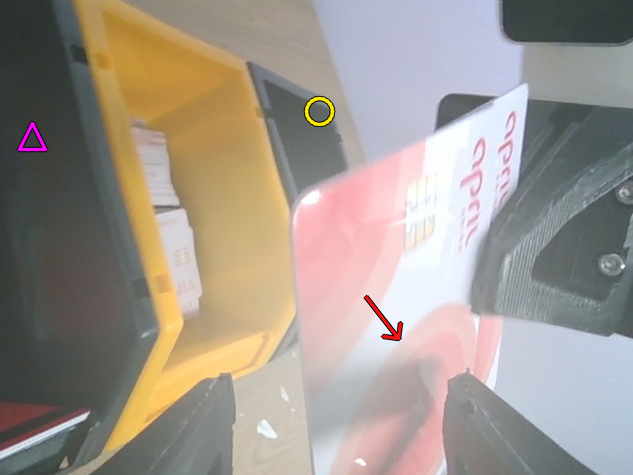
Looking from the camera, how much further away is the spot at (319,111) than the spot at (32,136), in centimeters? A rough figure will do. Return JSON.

{"value_cm": 20}

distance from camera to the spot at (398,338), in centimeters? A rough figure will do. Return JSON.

{"value_cm": 8}

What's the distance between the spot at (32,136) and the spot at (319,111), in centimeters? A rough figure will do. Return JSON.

{"value_cm": 24}

